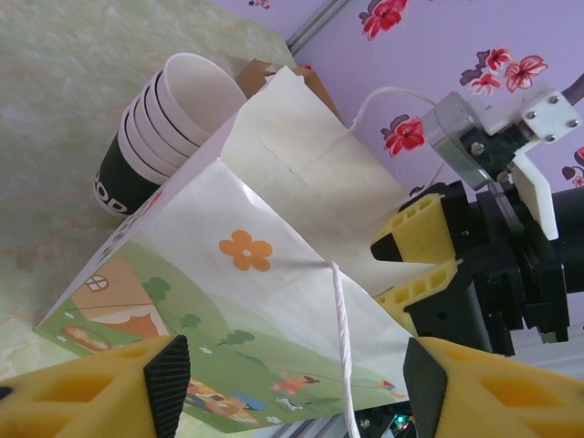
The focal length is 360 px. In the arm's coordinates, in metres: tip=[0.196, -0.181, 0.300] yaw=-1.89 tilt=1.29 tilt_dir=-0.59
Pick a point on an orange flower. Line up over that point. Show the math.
Orange flower: at (250, 253)
Where the gripper would land: (28, 433)
Error right in the picture ~ 0.015 m
Error up in the picture ~ 0.053 m
Picture right, in the arm's axes = (cos(yaw), sin(yaw)) = (cos(-1.89), sin(-1.89)) = (-0.314, -0.949)
Picture up, in the arm's axes = (-sin(yaw), cos(yaw)) = (0.949, -0.314)
Move = error right * picture right + error up * picture up = 0.015 * (-0.314, -0.949) + 0.053 * (0.949, -0.314) = (0.046, -0.031) m
Goal = tip + move = (0.196, -0.181) + (0.046, -0.031) = (0.242, -0.212) m
Length of the move = sqrt(0.046**2 + (-0.031)**2) = 0.055 m
Already lined up (within 0.02 m)? 0.055 >= 0.02, so no
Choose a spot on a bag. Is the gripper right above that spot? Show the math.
Bag: at (217, 264)
Where the gripper would land: (28, 433)
Error right in the picture ~ 0.011 m
Error up in the picture ~ 0.054 m
Picture right, in the arm's axes = (cos(yaw), sin(yaw)) = (cos(-1.89), sin(-1.89)) = (-0.314, -0.949)
Picture up, in the arm's axes = (-sin(yaw), cos(yaw)) = (0.949, -0.314)
Move = error right * picture right + error up * picture up = 0.011 * (-0.314, -0.949) + 0.054 * (0.949, -0.314) = (0.048, -0.027) m
Goal = tip + move = (0.196, -0.181) + (0.048, -0.027) = (0.244, -0.208) m
Length of the move = sqrt(0.048**2 + (-0.027)**2) = 0.055 m
Lined up (within 0.02 m)? 0.055 >= 0.02, so no
